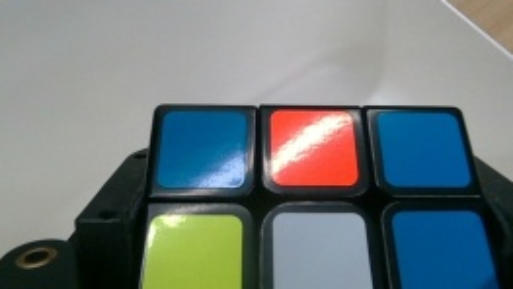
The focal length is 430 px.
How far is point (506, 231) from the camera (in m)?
0.070
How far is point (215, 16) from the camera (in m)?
0.198
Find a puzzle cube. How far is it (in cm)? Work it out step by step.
Pixel: (313, 239)
Edges: (141, 245), (496, 245)
Span in pixels = 496 - 141 = 355 px
True span ≈ 6.1 cm
Depth = focal length · true span / span in pixels = 430 · 6.1 / 355 = 7.4 cm
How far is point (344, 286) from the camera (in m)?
0.070
